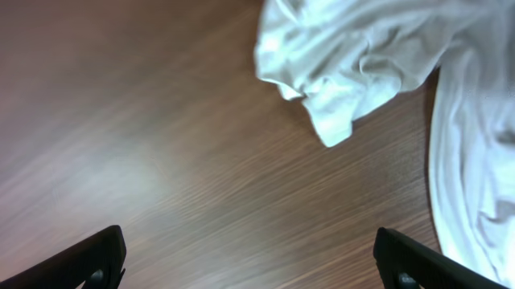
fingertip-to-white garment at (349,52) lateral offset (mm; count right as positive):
+73
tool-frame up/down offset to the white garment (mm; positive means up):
+52
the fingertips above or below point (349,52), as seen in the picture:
below
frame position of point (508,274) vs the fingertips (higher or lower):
lower
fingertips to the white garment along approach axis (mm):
143
